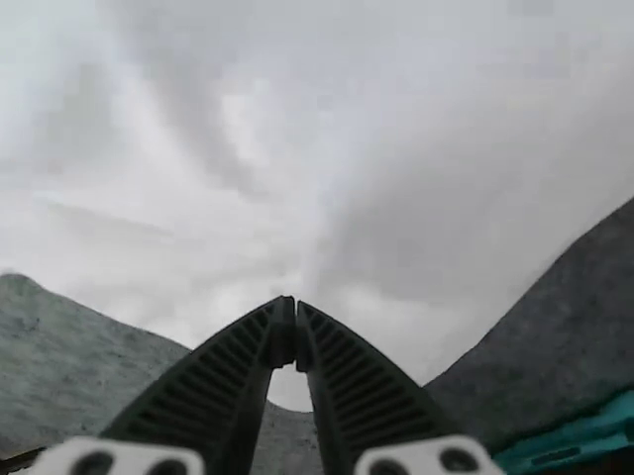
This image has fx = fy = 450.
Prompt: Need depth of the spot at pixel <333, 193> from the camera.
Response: 0.126 m

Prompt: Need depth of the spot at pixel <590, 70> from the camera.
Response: 0.101 m

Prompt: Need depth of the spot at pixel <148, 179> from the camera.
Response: 0.132 m

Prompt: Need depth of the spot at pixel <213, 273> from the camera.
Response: 0.150 m

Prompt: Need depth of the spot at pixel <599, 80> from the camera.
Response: 0.102 m

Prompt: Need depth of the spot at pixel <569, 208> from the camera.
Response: 0.119 m

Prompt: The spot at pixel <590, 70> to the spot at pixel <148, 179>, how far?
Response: 0.118 m

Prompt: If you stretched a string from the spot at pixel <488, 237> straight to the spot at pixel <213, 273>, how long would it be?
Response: 0.088 m

